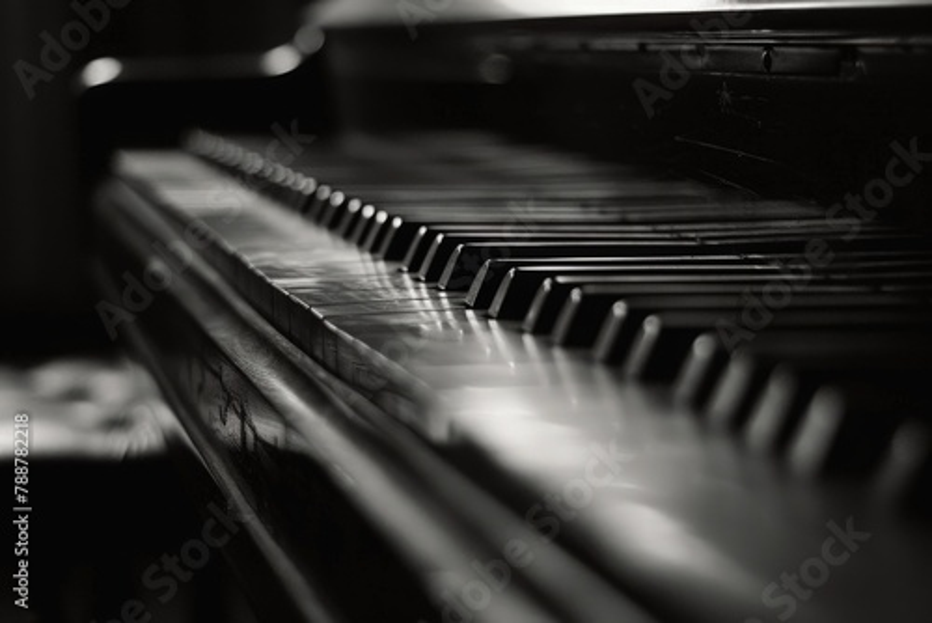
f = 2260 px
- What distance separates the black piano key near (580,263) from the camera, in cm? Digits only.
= 51.3
